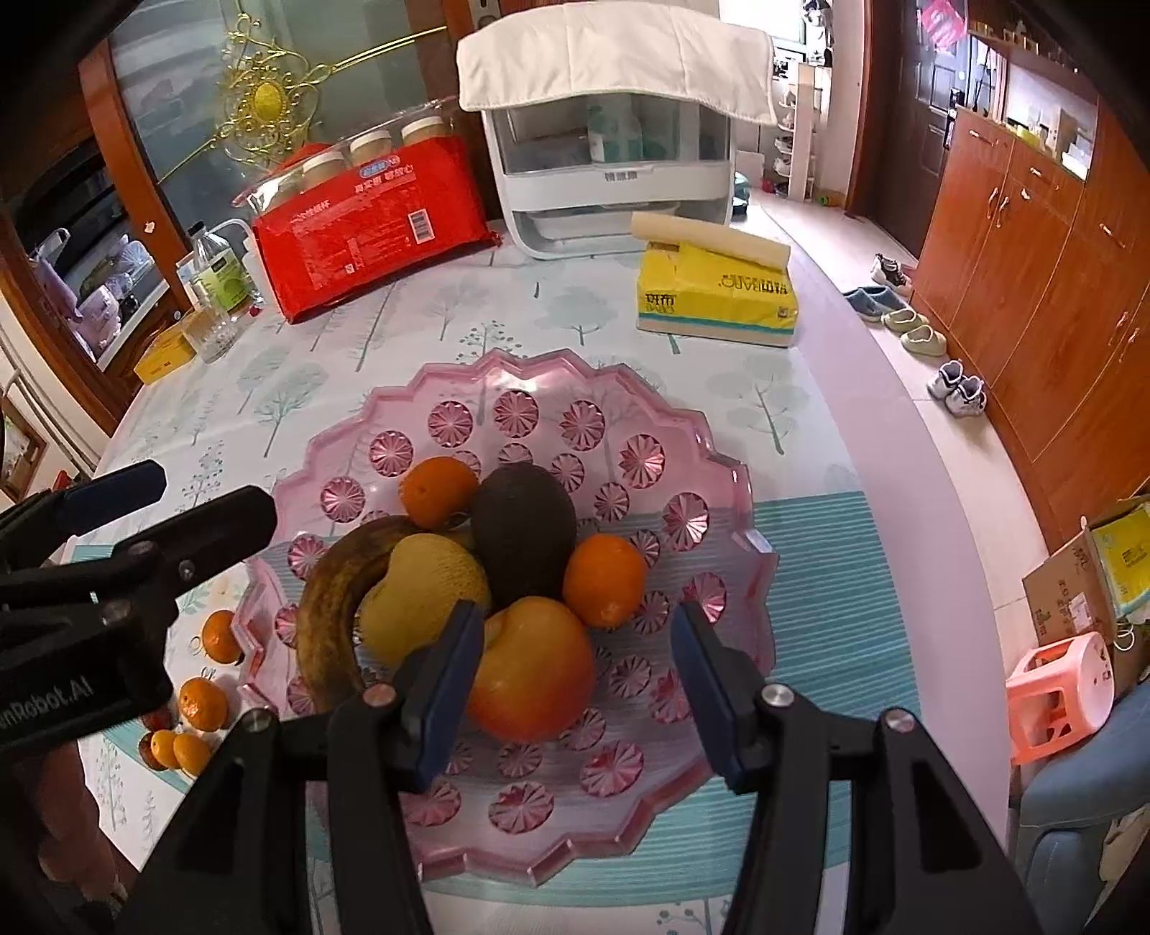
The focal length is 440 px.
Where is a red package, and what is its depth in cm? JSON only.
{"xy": [374, 224], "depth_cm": 41.0}
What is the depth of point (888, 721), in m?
0.061
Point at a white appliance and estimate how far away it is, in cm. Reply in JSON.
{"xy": [612, 195], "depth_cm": 36.1}
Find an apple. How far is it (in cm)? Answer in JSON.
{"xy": [532, 669], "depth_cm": 16.2}
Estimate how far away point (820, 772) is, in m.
0.053
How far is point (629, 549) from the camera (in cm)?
20.2
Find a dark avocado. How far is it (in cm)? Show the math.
Position in the image: (525, 533)
Edge pixels: (471, 542), (578, 525)
Apparent size = √((578 - 471)² + (542 - 525)²) = 108 px
Real size ≈ 5.5 cm
Distance = focal length × real size / apparent size = 440 × 5.5 / 108 = 22.4 cm
